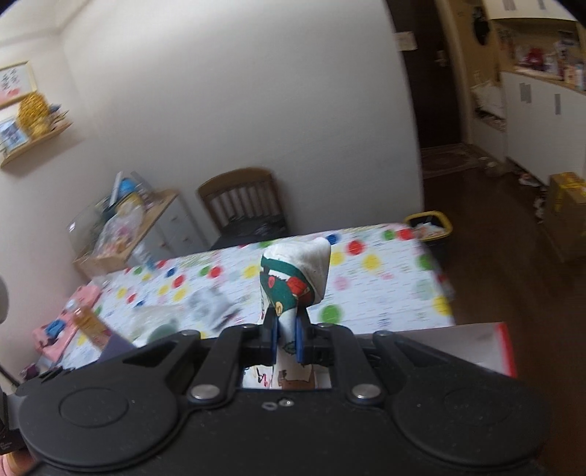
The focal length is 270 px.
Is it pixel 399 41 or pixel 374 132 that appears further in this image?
pixel 399 41

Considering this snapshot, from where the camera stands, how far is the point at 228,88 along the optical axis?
41.75 inches

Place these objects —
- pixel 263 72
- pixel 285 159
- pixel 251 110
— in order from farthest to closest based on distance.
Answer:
pixel 285 159 → pixel 251 110 → pixel 263 72

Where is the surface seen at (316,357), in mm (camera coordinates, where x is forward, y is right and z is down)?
(96, 11, 40)

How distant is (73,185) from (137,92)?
0.564 metres

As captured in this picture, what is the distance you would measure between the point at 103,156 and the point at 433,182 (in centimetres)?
246.1

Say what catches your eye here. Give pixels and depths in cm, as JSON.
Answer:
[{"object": "red-edged white box", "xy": [494, 344], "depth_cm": 26.3}, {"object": "Christmas-print cloth", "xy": [293, 286], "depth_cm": 12.8}]

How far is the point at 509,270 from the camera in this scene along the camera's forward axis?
1.163 meters

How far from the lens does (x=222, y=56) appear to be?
963 millimetres

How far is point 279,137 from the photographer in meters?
1.195

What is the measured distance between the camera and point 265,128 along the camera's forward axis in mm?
1173

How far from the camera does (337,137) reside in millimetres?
1178

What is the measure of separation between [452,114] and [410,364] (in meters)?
3.159

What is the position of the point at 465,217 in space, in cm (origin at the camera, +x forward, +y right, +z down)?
(161.7, 125.0, -22.8)

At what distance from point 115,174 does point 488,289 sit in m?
2.166

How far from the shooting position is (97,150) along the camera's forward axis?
1187mm

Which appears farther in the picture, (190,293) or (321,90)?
(321,90)

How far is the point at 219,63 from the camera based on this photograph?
983 millimetres
